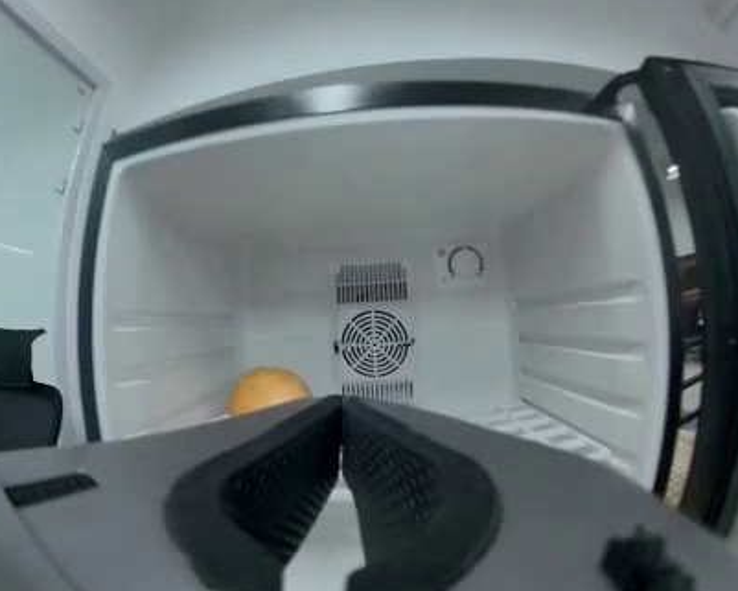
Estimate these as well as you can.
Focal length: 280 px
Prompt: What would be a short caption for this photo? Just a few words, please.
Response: Gripper facing an open mini fridge

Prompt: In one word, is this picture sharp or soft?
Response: Soft

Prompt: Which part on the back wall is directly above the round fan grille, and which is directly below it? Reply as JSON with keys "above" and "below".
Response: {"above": "slotted vent", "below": "slotted vent"}

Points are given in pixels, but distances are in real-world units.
Prompt: Next, the distance between the point at 306,80 and the point at 416,115. Round it. Spell it out.
Response: One hundred twenty-nine centimetres

